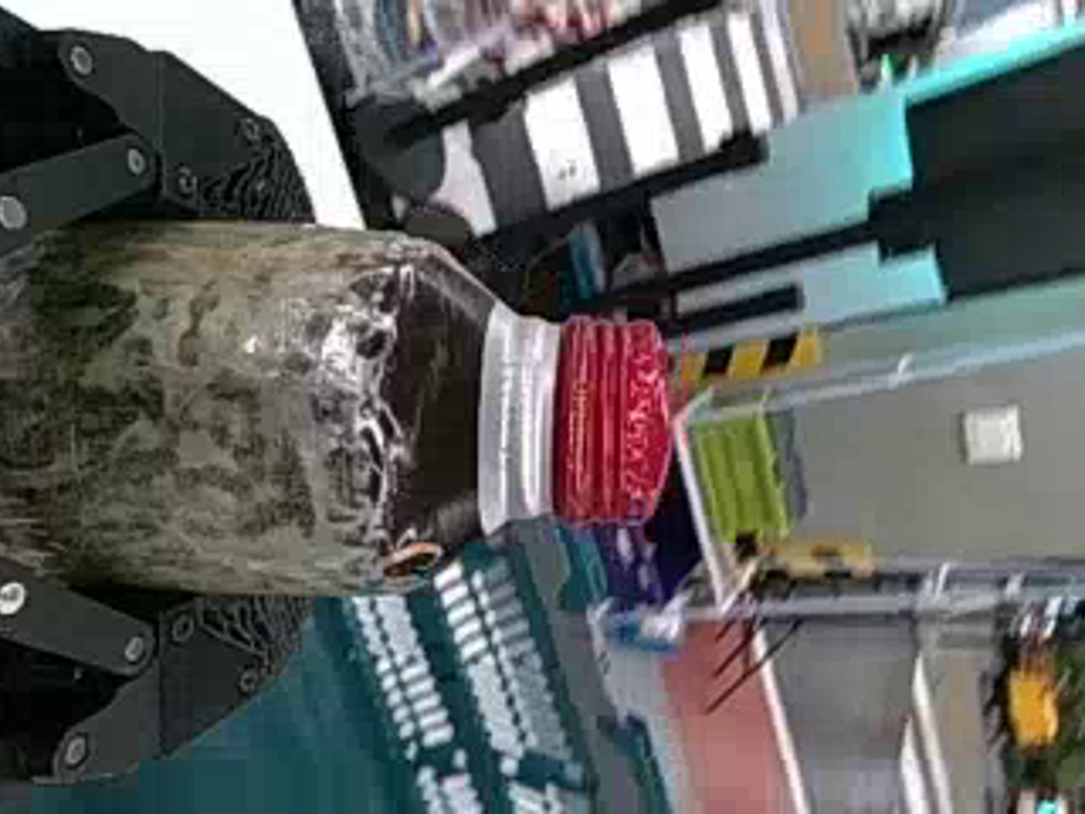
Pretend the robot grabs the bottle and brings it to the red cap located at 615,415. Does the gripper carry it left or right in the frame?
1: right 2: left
1
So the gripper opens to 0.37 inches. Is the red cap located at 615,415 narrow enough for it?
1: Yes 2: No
2
